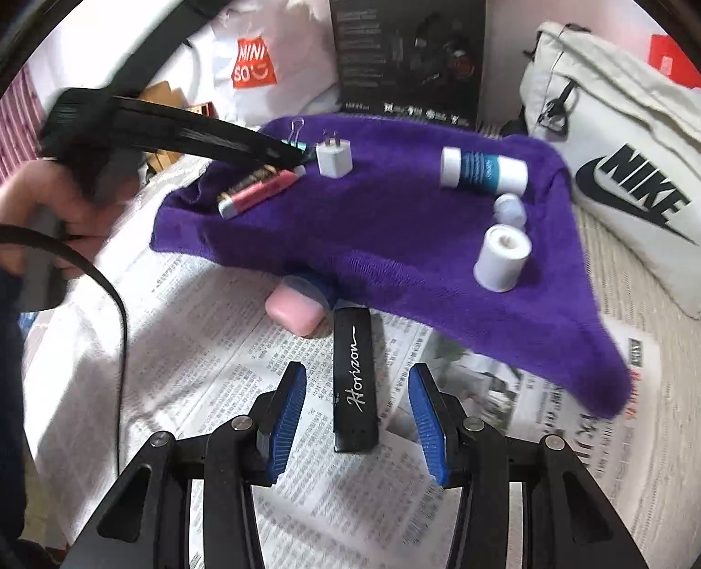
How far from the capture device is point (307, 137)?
1.005ft

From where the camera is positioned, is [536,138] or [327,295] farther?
[536,138]

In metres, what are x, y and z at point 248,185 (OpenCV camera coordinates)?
(-0.099, -0.097, 0.251)

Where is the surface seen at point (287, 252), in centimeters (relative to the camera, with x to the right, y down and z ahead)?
(-3.6, -1.9, 16.0)

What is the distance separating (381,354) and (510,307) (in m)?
0.073

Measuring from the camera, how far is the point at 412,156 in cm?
26.8

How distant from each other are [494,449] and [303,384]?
7.6 cm

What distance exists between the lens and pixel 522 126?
0.969 feet

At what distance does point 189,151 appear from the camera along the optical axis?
3.96 inches

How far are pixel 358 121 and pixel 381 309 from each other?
0.231m

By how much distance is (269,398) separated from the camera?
9.0 centimetres

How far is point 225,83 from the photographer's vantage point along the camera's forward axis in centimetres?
35.1

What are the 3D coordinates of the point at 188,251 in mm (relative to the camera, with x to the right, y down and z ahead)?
(-143, -31, 220)

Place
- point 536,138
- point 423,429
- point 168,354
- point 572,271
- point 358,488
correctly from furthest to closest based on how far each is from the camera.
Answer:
1. point 536,138
2. point 168,354
3. point 572,271
4. point 358,488
5. point 423,429

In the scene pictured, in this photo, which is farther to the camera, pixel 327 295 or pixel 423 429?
pixel 327 295

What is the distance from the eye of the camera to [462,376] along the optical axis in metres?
0.137

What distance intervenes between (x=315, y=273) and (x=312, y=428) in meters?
0.085

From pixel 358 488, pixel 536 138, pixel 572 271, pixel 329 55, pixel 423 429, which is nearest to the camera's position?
pixel 423 429

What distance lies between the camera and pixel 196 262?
0.708 ft

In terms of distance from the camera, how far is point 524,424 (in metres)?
0.114

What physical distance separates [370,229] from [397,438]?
14.4 cm

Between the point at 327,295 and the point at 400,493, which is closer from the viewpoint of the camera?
the point at 400,493

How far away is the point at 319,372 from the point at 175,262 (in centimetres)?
17.3
